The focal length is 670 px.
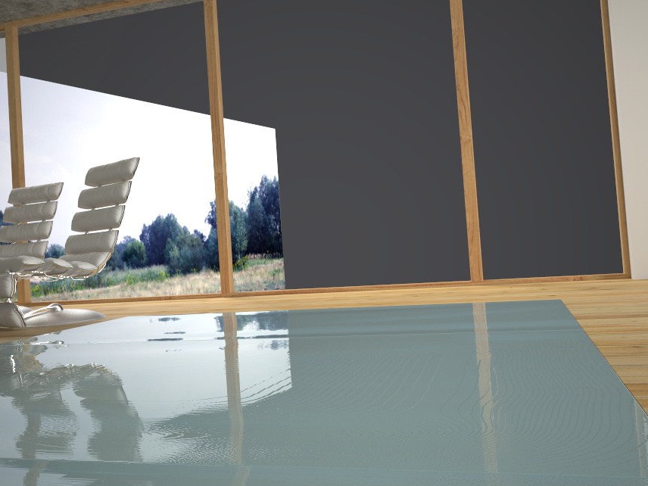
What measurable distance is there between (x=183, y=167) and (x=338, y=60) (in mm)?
1469

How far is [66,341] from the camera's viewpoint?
288cm

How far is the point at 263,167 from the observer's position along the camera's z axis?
5.09 m

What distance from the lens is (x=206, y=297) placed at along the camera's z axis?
520 centimetres

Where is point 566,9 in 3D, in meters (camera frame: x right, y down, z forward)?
(1.63, -1.57, 4.49)

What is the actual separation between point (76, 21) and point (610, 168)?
170 inches

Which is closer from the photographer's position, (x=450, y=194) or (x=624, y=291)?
(x=624, y=291)

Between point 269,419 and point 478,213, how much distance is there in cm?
357

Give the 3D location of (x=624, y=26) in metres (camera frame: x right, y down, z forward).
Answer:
(1.91, -1.38, 4.26)

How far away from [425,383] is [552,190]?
3302mm

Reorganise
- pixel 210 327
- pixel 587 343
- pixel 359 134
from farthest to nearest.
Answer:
pixel 359 134 → pixel 210 327 → pixel 587 343

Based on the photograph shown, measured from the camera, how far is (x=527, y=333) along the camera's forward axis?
2.26 meters

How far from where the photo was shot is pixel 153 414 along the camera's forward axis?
1.43 metres

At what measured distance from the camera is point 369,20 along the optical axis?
485cm

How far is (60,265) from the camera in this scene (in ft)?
12.1

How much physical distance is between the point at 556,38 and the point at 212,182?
2695 mm

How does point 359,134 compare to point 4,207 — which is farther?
point 4,207

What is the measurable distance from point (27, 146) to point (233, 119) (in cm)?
190

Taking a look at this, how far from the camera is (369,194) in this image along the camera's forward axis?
4.87 meters

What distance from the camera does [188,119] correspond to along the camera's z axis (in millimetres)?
5253

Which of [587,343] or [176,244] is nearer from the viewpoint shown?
[587,343]

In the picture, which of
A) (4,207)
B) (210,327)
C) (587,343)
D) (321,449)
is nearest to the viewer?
(321,449)

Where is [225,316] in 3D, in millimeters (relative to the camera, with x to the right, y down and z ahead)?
(-525, 390, 3599)
